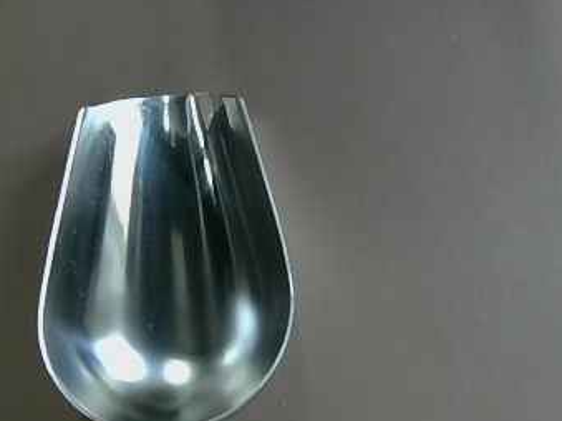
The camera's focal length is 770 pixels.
The distance between the lens and point 85,194 is 317 mm.
Along the camera's viewing axis, point 188,216 is 321 mm out.
The camera is separated from point 334,279 by 327 mm.
A string stretched from point 216,53 to point 440,58 would measure 99 mm.
Seen from the camera, point 418,355 lies at a depth of 319 mm.
Point 440,58 has a depth from the camera of 339 mm.
From where the picture was taken, point 216,53 is about 348 mm away.
The distance from point 334,279 to point 418,355 is 48 mm.
